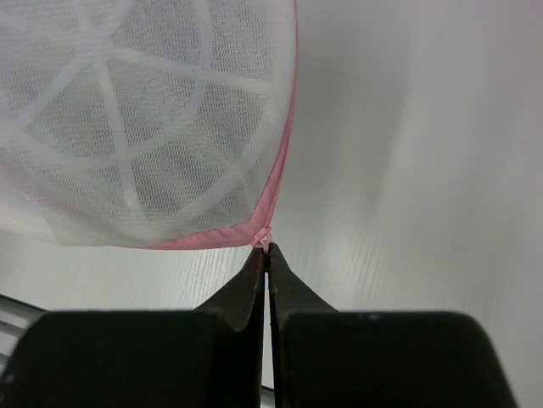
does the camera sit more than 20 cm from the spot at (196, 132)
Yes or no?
No.
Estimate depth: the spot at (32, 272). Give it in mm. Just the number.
316
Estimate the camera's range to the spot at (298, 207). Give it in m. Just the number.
0.277
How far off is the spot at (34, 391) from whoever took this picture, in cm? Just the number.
2.9
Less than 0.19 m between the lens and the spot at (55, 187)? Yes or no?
Yes.
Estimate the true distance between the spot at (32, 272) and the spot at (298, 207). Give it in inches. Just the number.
10.3
